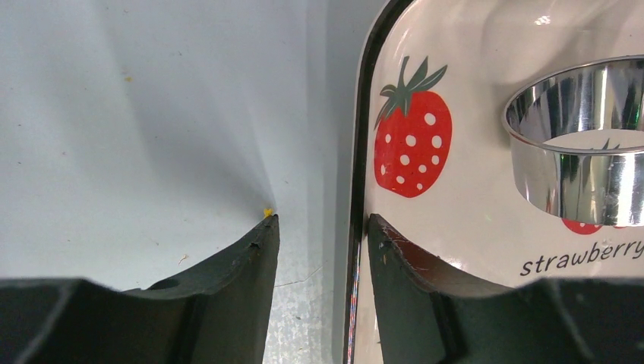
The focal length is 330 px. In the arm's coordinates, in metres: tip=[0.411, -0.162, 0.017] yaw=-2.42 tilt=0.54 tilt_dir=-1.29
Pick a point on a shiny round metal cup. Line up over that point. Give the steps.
Shiny round metal cup: at (582, 183)
Spot straight below the gripper: (316, 215)
Gap right in the image ≈ 0.095 m
Gap up in the image ≈ 0.026 m
Image right, in the arm's axes = (cos(yaw), sin(yaw)) = (cos(-2.42), sin(-2.42)) = (-0.751, -0.661)
Image up, in the arm's axes = (-sin(yaw), cos(yaw)) = (0.661, -0.751)
Move = gap right × image right + gap up × image up = 0.095 × (-0.751, -0.661) + 0.026 × (0.661, -0.751) = (-0.054, -0.082) m
New position = tip + move = (0.411, -0.162) + (-0.054, -0.082) = (0.357, -0.244) m
Distance to move = √((-0.054)² + (-0.082)²) = 0.098 m
Lined up before the move (within 0.02 m)? 0.098 ≥ 0.02, so no
